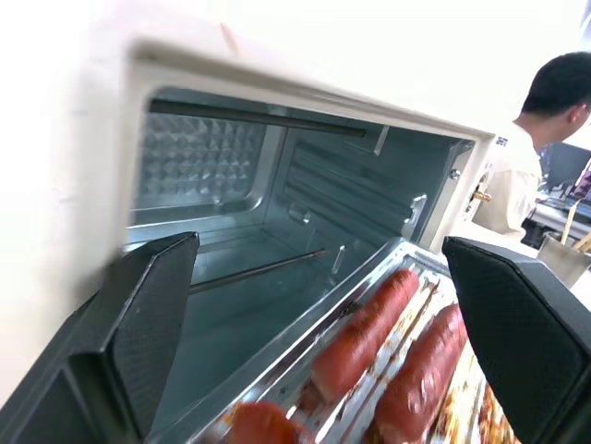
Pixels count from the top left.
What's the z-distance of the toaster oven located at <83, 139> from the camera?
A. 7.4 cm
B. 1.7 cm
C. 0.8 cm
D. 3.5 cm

A

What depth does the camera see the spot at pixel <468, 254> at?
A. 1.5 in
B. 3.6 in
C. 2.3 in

B

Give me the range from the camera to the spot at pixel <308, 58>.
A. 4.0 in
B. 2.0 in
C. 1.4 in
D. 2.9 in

A

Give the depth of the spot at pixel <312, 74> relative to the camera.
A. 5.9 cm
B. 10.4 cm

B

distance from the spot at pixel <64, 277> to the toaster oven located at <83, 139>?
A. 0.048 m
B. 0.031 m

B

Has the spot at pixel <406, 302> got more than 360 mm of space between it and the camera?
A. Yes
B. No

B

